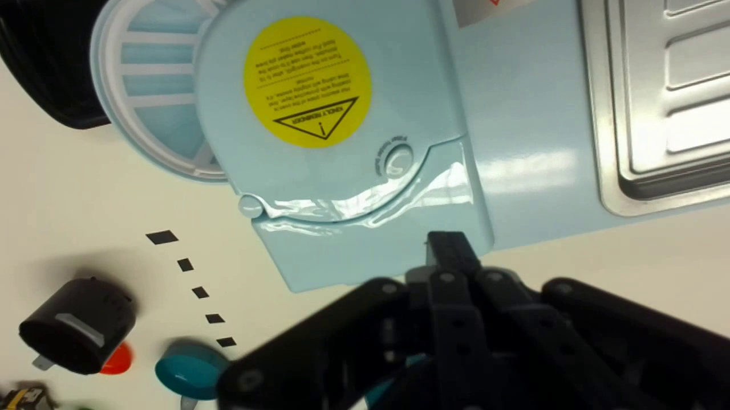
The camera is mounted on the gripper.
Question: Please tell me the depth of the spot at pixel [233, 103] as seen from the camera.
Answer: 22.0 centimeters

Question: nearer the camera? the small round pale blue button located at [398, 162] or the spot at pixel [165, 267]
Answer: the small round pale blue button located at [398, 162]

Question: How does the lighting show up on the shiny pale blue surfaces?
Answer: The light leaves bright white reflections on the glossy pale blue plastic.

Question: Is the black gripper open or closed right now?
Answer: It looks closed

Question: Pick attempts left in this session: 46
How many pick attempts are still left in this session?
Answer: 46 pick attempts

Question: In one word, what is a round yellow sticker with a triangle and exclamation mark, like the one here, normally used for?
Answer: Warning

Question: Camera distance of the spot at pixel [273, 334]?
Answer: 62.6 centimeters

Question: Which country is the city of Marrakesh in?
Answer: Morocco

